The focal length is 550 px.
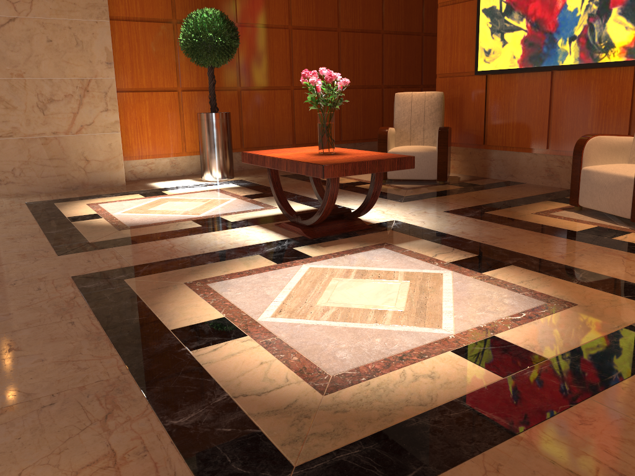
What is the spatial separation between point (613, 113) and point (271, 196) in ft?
10.4

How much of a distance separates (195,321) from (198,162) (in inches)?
197

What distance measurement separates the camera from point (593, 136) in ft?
13.8

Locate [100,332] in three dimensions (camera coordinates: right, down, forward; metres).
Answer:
(-0.89, 0.48, 2.27)

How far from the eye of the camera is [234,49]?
20.4 feet

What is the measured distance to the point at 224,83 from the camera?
707cm

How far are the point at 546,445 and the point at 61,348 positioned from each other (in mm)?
1736

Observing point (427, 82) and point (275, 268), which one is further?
point (427, 82)

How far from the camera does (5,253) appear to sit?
3.51 m

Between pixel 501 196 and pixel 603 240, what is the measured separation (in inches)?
64.2

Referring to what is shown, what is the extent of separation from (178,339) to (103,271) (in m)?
1.14

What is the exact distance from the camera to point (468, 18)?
6.06 meters

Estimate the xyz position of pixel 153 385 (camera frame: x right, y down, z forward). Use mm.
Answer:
(-548, 565, 1835)

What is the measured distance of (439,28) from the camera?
6.44m

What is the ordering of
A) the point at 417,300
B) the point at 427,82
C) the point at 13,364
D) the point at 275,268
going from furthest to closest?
the point at 427,82 → the point at 275,268 → the point at 417,300 → the point at 13,364

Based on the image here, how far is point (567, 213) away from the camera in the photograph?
427cm

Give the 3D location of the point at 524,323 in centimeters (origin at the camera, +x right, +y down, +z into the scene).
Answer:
(85, 44, 225)

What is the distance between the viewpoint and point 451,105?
644cm

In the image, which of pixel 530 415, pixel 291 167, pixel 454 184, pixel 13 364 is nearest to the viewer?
pixel 530 415

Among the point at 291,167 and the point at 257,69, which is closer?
the point at 291,167

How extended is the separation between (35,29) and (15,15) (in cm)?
20

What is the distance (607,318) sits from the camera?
7.49ft

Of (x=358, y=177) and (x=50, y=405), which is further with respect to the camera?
(x=358, y=177)
